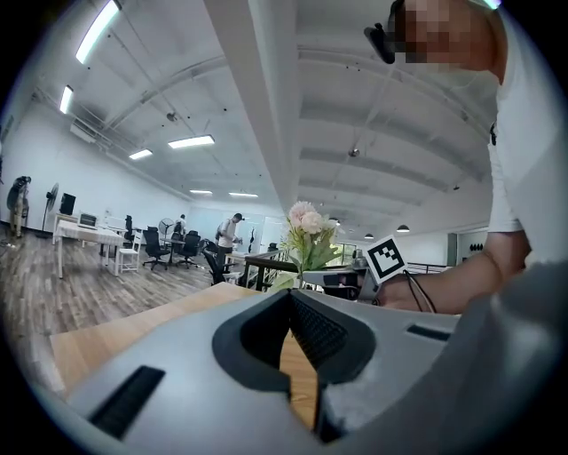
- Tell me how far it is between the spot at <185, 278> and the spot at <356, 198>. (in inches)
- Approx. 246.7 in
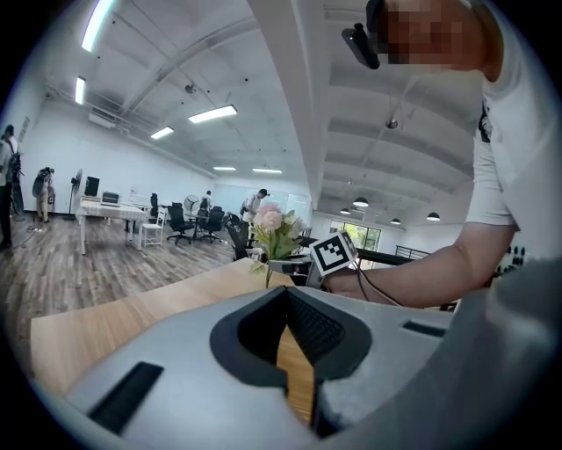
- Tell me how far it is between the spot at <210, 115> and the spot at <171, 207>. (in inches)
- Approx. 97.8 in
